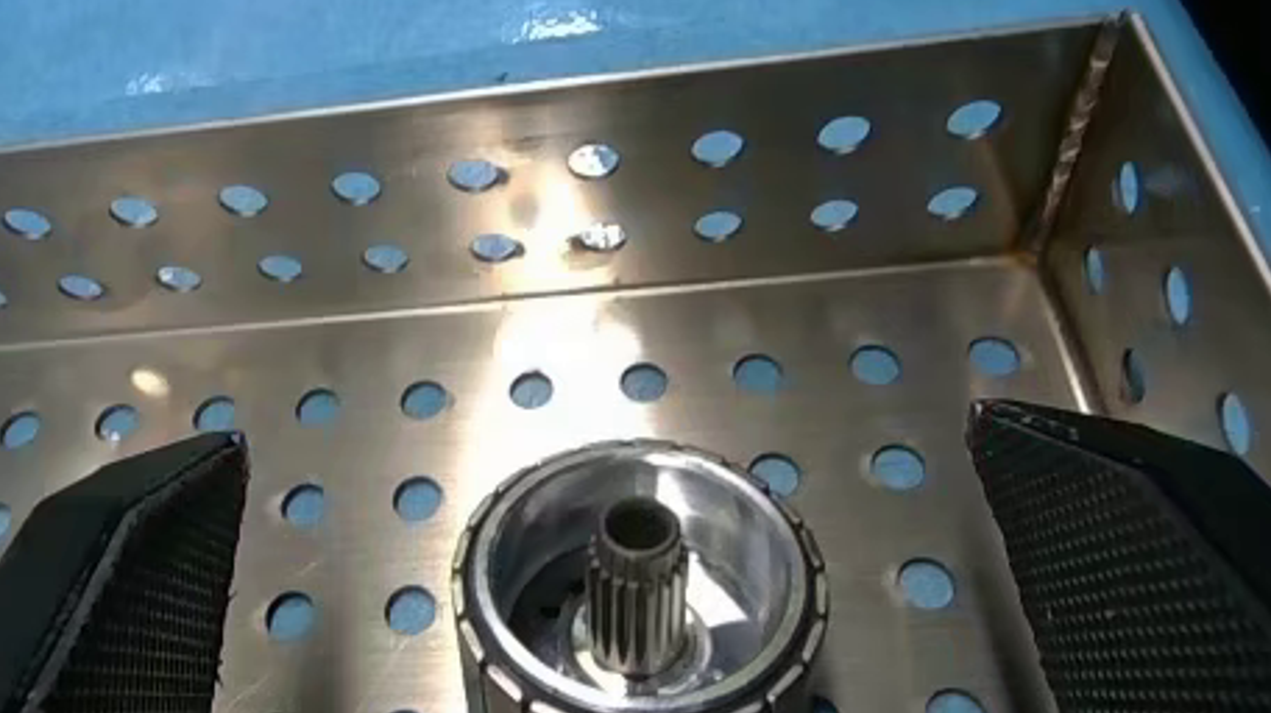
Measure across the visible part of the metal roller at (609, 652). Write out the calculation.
True size ≈ 3.5 cm
Edges: (464, 675), (827, 619)
Size in pixels = √((827 - 464)² + (675 - 619)²) = 367 px
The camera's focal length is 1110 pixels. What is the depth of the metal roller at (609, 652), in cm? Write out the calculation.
Distance from the camera = focal length × true size / size in pixels = 1110 × 3.5 / 367 = 10.6 cm
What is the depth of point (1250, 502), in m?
0.074
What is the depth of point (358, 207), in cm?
15.1
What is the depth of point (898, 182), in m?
0.147
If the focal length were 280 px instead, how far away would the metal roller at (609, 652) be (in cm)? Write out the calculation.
Distance from the camera = focal length × true size / size in pixels = 280 × 3.5 / 367 = 2.7 cm
